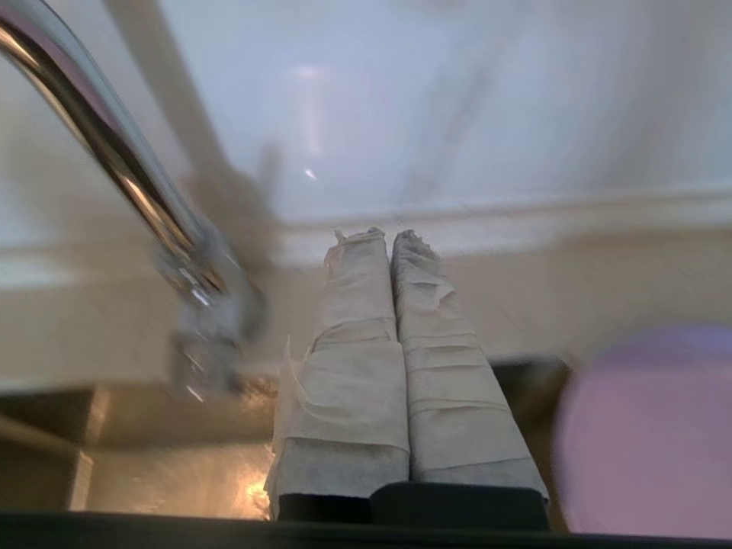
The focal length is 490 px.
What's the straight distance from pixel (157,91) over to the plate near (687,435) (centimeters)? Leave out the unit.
38.1
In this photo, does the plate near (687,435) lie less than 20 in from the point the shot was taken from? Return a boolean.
true
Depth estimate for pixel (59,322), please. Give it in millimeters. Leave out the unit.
375
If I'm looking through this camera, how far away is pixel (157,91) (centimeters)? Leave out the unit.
25.4
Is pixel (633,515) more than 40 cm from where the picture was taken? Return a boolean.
false
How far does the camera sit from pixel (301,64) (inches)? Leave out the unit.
9.8
